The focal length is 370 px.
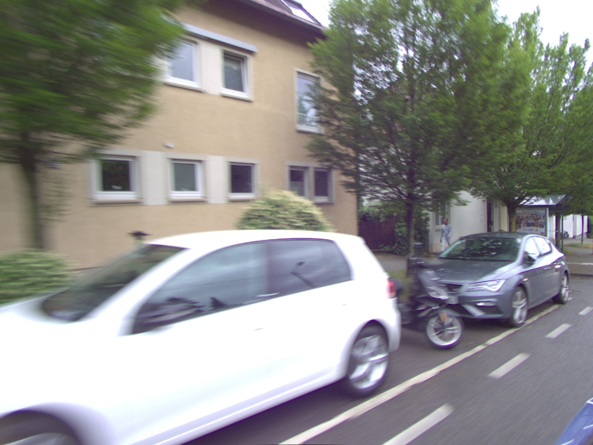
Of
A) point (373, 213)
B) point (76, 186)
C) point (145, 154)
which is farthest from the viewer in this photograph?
point (373, 213)

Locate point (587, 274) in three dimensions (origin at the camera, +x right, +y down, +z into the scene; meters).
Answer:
(9.25, 1.58, 11.55)

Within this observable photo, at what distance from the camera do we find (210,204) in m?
9.43

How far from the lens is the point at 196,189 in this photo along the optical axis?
30.5 feet

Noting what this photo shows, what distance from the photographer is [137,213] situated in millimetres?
8268

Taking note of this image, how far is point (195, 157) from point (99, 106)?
546cm

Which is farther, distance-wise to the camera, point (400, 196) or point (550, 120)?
point (550, 120)

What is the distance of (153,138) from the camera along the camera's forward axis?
8.44 metres

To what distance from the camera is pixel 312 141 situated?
31.5 feet

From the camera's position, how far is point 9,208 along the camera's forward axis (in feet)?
22.1

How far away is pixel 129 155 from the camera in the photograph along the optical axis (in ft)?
27.0

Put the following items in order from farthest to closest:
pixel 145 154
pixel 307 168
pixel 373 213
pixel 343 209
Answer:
pixel 373 213 → pixel 343 209 → pixel 307 168 → pixel 145 154

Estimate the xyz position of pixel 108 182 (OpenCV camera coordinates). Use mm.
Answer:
(-5253, -1075, 10340)

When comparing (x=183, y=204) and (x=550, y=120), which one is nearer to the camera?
(x=183, y=204)

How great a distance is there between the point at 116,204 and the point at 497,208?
2230 cm

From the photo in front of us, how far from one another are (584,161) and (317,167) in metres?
9.19

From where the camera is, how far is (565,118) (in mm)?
11482

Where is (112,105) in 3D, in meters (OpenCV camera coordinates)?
(-1.87, -1.14, 3.75)

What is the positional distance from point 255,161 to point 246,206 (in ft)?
15.6

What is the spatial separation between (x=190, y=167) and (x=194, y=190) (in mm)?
766

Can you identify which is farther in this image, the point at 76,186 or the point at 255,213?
the point at 76,186

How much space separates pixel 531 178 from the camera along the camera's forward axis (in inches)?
482

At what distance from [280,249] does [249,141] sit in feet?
25.2
